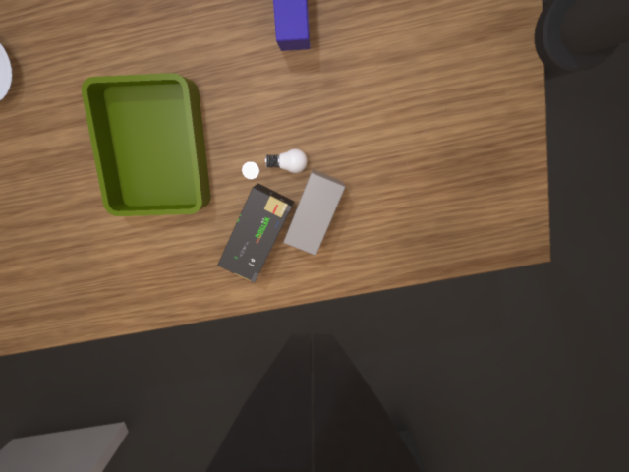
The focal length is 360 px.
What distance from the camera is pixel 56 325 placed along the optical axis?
1.738ft

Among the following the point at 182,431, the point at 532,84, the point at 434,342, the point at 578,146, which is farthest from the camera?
the point at 182,431

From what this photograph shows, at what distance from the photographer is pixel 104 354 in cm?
157.4

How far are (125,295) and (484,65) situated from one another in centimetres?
55.2

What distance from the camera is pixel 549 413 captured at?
5.238ft

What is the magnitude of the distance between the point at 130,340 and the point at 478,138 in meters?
1.590

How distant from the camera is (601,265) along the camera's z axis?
1.411 metres

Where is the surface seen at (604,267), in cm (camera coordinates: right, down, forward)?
(113.0, 12.4, 141.3)

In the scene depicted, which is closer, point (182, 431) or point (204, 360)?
point (204, 360)

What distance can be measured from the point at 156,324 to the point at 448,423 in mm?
1549

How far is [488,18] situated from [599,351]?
1646 millimetres

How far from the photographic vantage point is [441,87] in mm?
431

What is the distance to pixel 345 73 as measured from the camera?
429 mm

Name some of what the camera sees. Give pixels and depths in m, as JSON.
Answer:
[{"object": "bulb", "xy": [288, 160], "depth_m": 0.432}, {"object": "tray", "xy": [147, 144], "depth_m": 0.454}, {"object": "coin", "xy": [251, 170], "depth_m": 0.461}, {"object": "box", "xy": [256, 232], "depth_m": 0.444}, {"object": "block", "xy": [314, 211], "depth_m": 0.424}]

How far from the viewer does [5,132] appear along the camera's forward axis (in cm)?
45.8

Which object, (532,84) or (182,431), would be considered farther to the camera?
(182,431)

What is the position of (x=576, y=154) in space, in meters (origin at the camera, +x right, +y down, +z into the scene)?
(0.940, -0.291, 1.303)

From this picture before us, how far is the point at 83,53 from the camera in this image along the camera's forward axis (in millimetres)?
431
